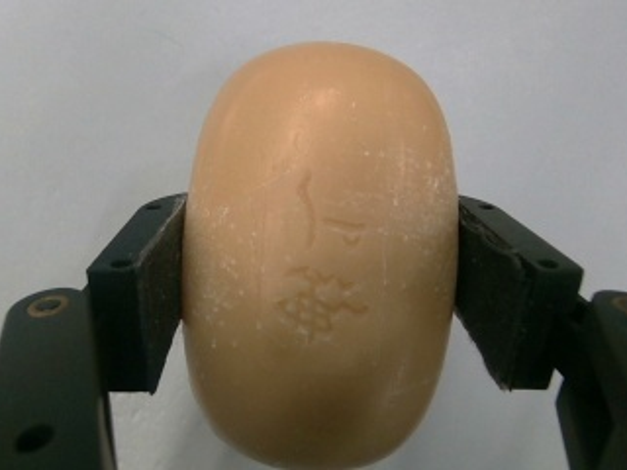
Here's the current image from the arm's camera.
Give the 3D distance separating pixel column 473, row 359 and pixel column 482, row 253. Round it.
0.08 metres
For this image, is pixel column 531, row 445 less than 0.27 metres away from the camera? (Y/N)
Y
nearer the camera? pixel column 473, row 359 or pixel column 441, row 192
Pixel column 441, row 192
